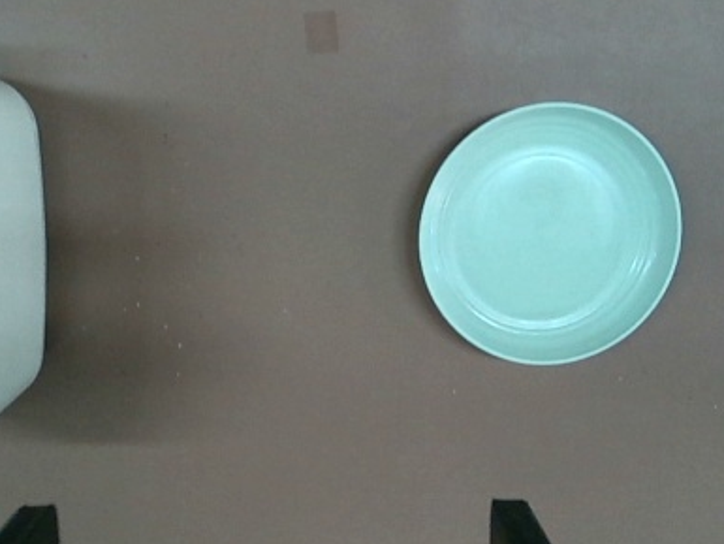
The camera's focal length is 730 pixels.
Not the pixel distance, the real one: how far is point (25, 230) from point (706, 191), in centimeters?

~50.8 centimeters.

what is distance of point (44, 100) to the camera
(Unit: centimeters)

~52.8 centimeters.

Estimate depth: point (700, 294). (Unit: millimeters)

~593 millimeters.

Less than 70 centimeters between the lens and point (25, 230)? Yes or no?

Yes.

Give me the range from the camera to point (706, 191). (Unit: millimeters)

~576 millimeters.

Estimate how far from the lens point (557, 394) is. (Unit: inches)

~23.7 inches.

